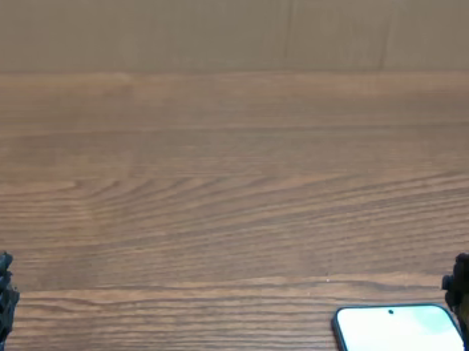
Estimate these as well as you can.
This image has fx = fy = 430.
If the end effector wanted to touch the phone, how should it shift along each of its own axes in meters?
0.105 m to the right / 0.156 m down / 0.108 m forward
